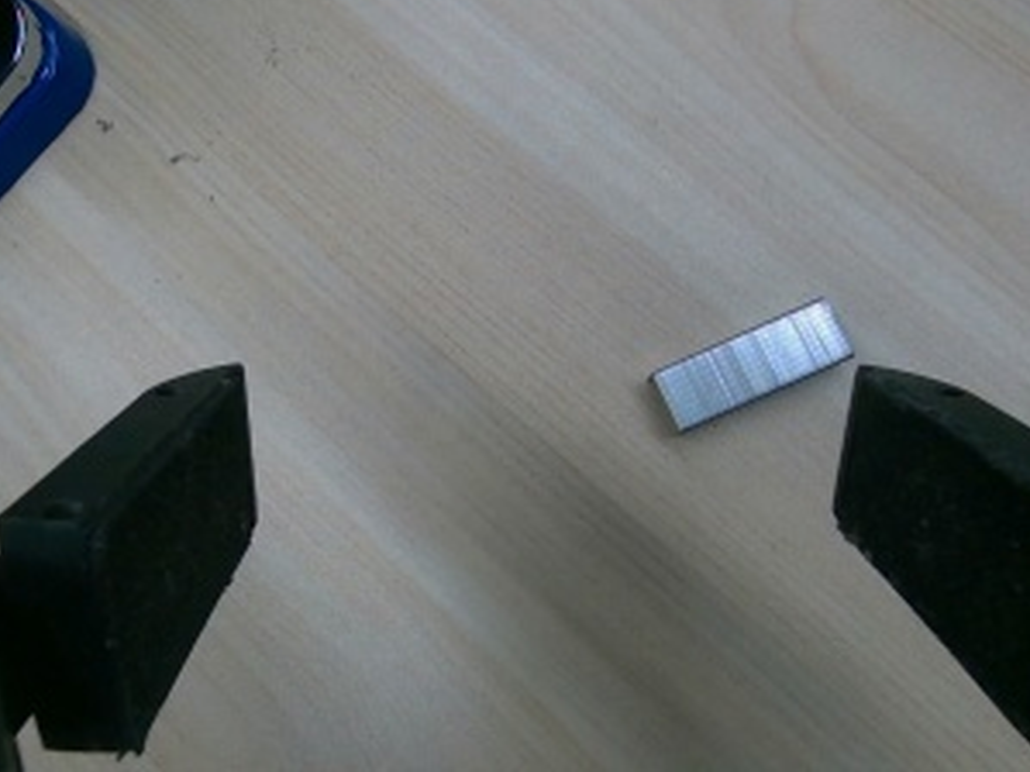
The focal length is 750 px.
<question>In this gripper camera view, is the small silver staple strip too wide to fit between fingers that open to 25 millimeters?
[a] Yes [b] No</question>
<answer>b</answer>
<question>To sit in the horizontal centre of the image, should the small silver staple strip move right or left?
[a] right [b] left</question>
<answer>b</answer>
